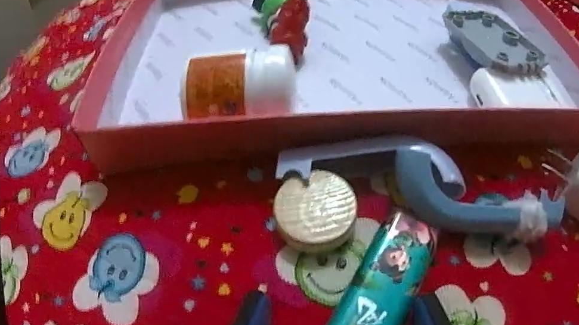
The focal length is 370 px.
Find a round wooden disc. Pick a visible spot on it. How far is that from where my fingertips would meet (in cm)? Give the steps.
Where the fingertips would meet: pixel (338, 303), depth ≈ 13.1 cm
Round wooden disc: pixel (316, 215), depth ≈ 13.2 cm
Forward = object depth - fingertip depth = 13.2 - 13.1 = 0.1 cm
Right of the fingertips ≈ -0.8 cm
Down from the fingertips ≈ -3.2 cm
Straight-line distance = √(forward² + right² + down²) = √(0.1² + (-0.8)² + (-3.2)²) = 3.3 cm
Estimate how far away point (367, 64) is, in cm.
19.3
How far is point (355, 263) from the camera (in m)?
0.135
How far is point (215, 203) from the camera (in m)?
0.145
